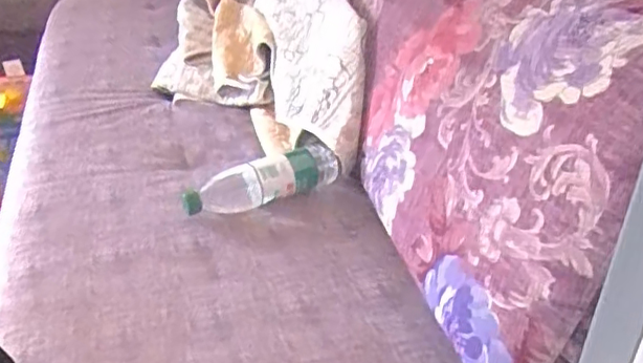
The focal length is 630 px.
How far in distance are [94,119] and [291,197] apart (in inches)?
16.61

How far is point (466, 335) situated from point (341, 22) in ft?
1.799

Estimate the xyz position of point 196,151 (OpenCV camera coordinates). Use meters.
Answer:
(-0.204, -0.049, 1.018)

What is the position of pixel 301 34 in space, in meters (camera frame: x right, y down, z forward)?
(-0.034, -0.244, 1.039)

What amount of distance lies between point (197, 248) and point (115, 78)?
0.579m

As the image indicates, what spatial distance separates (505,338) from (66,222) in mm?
572

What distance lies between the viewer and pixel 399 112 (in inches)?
31.85

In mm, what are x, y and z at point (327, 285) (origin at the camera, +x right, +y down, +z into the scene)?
(7, 124, 745)

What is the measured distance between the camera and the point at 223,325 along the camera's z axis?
677mm

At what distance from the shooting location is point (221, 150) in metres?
1.011

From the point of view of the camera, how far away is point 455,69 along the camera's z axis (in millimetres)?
695

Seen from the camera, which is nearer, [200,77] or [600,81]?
[600,81]

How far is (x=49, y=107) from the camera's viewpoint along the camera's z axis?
3.637 feet

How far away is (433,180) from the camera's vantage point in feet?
2.276

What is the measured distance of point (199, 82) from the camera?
1181 millimetres

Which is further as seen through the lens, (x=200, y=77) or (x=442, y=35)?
(x=200, y=77)

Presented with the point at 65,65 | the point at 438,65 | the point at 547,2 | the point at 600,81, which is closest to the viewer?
the point at 600,81

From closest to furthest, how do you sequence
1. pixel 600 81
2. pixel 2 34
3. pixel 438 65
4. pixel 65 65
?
1. pixel 600 81
2. pixel 438 65
3. pixel 65 65
4. pixel 2 34

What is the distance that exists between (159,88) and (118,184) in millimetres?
334

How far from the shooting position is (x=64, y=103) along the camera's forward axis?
1.123 metres

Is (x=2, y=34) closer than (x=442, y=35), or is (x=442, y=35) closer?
(x=442, y=35)

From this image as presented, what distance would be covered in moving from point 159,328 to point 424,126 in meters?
0.371

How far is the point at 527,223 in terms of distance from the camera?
0.542 m
